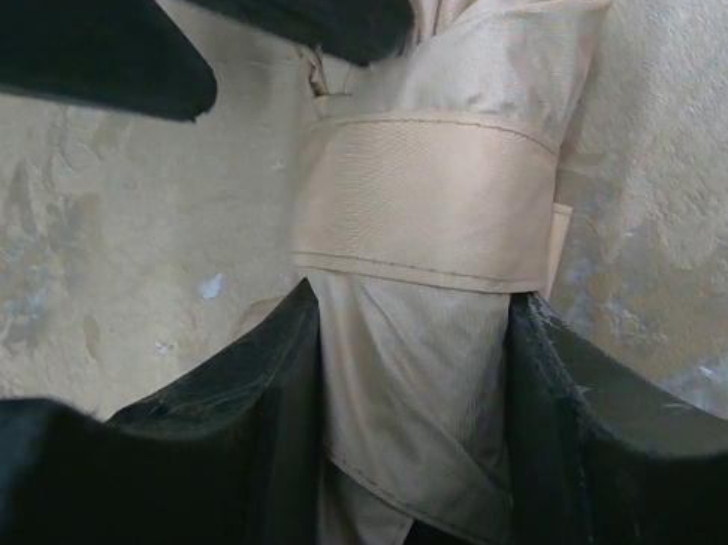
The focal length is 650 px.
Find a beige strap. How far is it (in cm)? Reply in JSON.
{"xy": [425, 193], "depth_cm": 11.2}
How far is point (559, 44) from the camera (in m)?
0.12
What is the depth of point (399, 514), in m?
0.11
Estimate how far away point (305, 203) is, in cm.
12.7
